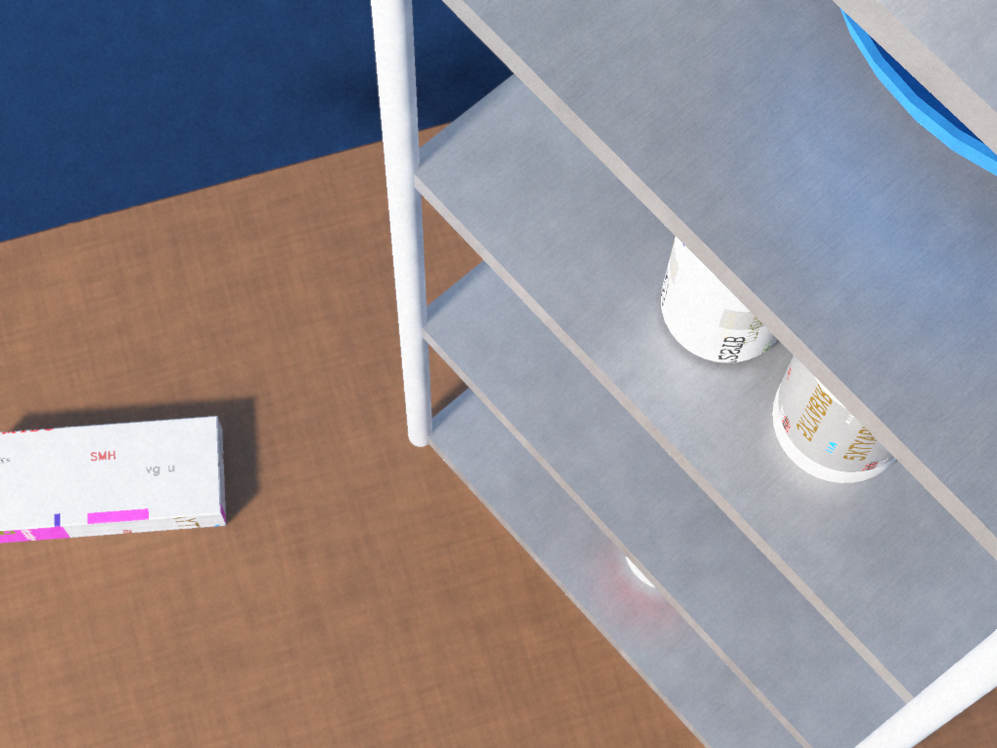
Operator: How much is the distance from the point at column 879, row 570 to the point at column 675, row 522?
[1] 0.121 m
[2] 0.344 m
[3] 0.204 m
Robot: [3]
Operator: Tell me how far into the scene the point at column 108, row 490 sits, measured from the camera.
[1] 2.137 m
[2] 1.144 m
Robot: [2]
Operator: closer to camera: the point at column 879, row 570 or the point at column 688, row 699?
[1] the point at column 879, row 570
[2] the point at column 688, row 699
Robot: [1]
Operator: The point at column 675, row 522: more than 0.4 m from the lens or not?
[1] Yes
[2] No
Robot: [1]
